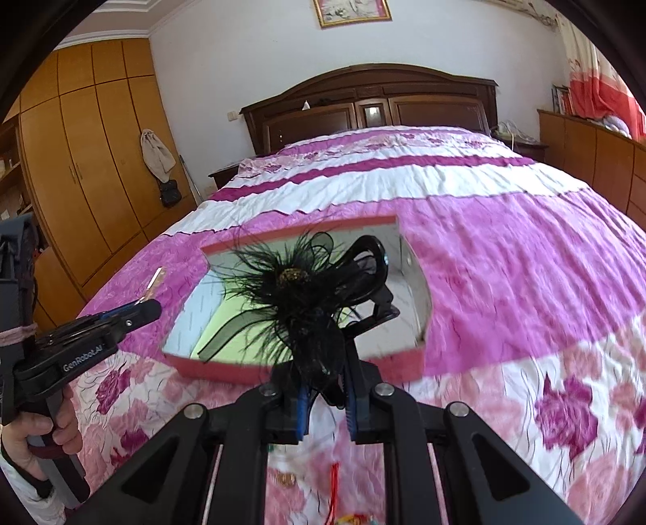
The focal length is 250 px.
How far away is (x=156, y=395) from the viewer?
0.744 ft

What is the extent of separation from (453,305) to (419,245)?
119 mm

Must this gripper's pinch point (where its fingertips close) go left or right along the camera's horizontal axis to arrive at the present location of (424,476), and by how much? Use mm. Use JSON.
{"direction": "right", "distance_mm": 21}

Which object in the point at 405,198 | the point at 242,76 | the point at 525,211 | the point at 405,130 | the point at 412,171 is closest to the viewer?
the point at 525,211

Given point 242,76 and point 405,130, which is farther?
point 242,76

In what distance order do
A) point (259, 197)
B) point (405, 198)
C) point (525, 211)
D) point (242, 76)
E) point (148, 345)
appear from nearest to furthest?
1. point (148, 345)
2. point (525, 211)
3. point (405, 198)
4. point (259, 197)
5. point (242, 76)

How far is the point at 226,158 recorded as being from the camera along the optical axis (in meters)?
1.966

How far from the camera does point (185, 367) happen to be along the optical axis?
0.757 feet

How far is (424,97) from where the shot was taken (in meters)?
1.302

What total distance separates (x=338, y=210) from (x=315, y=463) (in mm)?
454

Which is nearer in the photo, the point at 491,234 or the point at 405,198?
the point at 491,234

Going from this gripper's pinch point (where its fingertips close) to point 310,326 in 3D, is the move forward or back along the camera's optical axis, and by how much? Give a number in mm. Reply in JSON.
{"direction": "back", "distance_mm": 31}

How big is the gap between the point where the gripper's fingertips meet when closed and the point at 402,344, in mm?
122

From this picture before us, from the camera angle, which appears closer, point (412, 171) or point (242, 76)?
point (412, 171)

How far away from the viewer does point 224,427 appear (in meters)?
0.062

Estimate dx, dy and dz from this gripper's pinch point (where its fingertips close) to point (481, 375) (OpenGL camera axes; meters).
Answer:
(0.134, -0.045, -0.041)

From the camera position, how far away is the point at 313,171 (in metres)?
0.886

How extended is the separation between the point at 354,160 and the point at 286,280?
95.1cm

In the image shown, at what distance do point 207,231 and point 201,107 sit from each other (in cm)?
194.5

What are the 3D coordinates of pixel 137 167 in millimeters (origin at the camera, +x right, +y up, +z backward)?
(-1611, 978, -1520)

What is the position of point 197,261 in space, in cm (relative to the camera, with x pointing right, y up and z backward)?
(-24.5, 3.9, -43.7)

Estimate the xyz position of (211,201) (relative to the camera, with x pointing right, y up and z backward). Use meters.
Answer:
(-0.439, 0.313, -0.867)

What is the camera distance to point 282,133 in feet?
5.441

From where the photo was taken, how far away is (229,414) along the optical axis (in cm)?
6.7

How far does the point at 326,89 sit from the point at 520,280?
1887 millimetres

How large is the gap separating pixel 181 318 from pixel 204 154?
91.06 inches

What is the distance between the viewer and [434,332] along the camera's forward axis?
0.223 meters
